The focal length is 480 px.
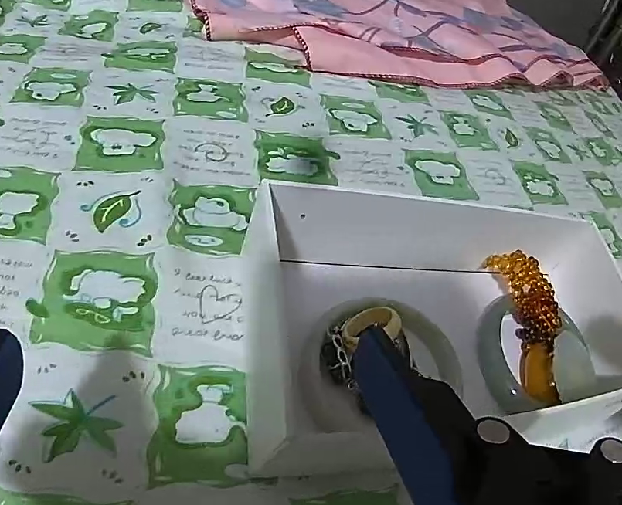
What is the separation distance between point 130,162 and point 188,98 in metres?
0.067

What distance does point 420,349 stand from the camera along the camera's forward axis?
0.199 meters

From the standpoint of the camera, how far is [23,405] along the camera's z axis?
13.2 centimetres

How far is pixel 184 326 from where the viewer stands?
17.3cm

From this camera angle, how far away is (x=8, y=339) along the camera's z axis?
0.092 meters

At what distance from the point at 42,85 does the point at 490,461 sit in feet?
0.934

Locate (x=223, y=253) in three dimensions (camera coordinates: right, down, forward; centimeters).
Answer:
(-3.7, 0.1, 20.0)

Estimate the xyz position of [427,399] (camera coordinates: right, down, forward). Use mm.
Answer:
(25, 30, 93)

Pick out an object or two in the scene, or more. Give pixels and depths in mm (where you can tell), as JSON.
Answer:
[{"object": "small cream ring", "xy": [375, 323]}, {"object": "box", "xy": [436, 238], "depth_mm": 211}, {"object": "pink cloth", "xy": [382, 22]}, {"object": "amber bead strand", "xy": [525, 293]}]

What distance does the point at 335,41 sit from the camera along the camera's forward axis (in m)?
0.325

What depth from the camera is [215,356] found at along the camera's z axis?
0.170m

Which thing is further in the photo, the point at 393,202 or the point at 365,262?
the point at 365,262

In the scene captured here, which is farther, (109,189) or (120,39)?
(120,39)

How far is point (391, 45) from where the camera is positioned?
0.346 m

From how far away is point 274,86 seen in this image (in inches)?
11.71

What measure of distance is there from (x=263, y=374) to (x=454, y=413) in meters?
0.074

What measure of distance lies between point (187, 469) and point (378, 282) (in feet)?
0.380

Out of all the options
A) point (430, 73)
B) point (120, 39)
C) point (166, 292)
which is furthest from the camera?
point (430, 73)
